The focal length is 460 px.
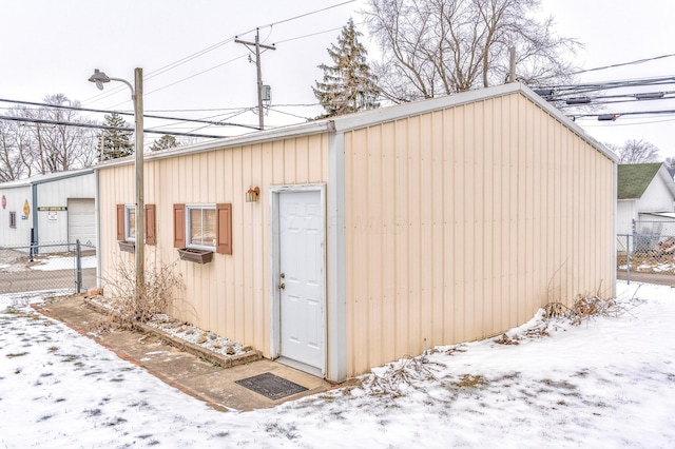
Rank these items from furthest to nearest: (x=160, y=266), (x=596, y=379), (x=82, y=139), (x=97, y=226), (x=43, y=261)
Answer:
(x=82, y=139) > (x=43, y=261) > (x=97, y=226) > (x=160, y=266) > (x=596, y=379)

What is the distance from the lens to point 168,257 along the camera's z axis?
7.54 m

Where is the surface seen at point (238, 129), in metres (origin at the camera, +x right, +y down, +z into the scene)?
(-7.81, -7.56, 36.22)

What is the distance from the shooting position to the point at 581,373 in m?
4.80

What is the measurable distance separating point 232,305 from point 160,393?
1844 mm

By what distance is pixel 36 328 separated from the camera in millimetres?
6867

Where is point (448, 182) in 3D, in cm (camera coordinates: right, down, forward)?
(139, -52, 572)

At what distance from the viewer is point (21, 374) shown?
15.7 feet

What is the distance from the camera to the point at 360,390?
4387 mm

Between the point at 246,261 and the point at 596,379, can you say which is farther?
the point at 246,261

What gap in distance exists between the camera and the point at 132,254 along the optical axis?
27.4 feet

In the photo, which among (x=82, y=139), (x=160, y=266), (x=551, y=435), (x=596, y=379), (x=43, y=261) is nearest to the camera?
(x=551, y=435)

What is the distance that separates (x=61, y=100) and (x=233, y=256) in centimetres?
3038

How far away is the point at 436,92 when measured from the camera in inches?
792

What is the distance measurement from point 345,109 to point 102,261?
16.5m

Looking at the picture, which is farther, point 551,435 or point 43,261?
point 43,261

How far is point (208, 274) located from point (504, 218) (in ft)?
14.2

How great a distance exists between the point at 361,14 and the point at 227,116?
25.1 feet

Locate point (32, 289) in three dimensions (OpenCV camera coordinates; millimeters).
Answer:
(-7098, 1508, 10633)

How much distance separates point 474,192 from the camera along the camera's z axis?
6.07m

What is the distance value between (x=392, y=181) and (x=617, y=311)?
5.34 metres

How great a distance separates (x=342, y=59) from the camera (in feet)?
79.6

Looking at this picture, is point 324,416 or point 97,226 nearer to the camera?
point 324,416
